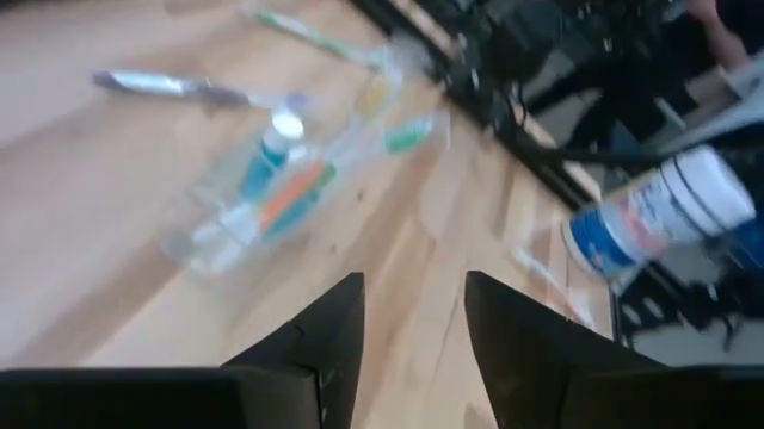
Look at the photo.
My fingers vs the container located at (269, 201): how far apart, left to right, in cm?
Best guess: 8.1 centimeters left.
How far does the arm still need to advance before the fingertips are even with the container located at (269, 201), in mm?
About 130 millimeters.
